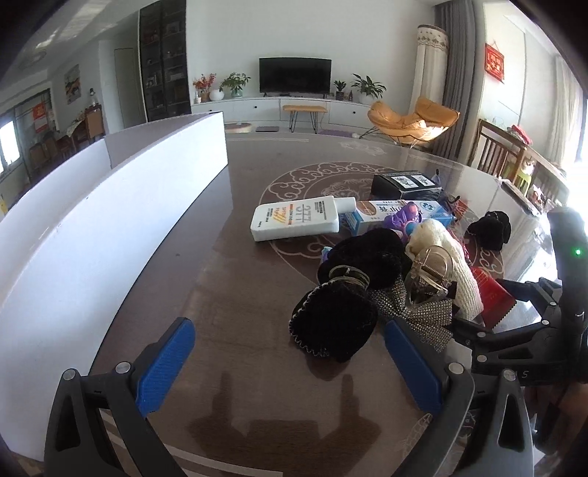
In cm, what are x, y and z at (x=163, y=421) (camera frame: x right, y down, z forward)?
(-8.2, 11.0, 10.2)

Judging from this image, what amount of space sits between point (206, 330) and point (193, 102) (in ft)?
10.63

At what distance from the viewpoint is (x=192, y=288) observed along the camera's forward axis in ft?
0.60

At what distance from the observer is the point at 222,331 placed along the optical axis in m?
0.16

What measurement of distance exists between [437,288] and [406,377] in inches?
3.18

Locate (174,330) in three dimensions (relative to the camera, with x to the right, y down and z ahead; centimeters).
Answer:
(-5.1, 3.4, 9.0)

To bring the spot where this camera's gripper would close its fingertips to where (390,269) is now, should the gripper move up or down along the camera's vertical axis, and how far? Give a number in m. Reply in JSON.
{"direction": "up", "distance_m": 0.025}

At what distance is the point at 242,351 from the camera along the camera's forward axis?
146 mm

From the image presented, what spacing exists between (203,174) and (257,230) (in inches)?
6.13

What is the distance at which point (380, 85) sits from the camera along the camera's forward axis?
6.643ft

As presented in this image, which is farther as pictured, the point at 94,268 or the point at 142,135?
the point at 142,135

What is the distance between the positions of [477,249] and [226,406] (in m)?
0.33

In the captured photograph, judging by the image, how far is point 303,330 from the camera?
0.447 ft

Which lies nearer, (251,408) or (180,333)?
(180,333)

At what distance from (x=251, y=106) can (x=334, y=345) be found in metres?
2.92

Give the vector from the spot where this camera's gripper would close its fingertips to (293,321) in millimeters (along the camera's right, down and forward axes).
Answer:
(4, 7, 9)

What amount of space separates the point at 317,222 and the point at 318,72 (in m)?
2.87

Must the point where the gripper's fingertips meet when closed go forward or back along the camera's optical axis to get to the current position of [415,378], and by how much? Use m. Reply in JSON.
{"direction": "back", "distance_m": 0.059}

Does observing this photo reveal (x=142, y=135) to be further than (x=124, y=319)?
Yes

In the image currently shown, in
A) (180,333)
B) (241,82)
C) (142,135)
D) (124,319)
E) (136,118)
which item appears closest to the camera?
(180,333)

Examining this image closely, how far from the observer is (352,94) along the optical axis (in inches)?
86.66

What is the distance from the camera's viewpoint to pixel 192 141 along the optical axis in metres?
0.24

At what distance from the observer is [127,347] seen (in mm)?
137

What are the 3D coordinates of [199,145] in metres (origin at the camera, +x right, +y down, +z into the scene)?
(-0.119, -0.147, 0.261)

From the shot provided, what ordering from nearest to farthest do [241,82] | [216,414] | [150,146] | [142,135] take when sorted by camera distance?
[216,414]
[150,146]
[142,135]
[241,82]

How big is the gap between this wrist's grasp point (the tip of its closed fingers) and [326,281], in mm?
41

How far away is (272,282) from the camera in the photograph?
0.19 meters
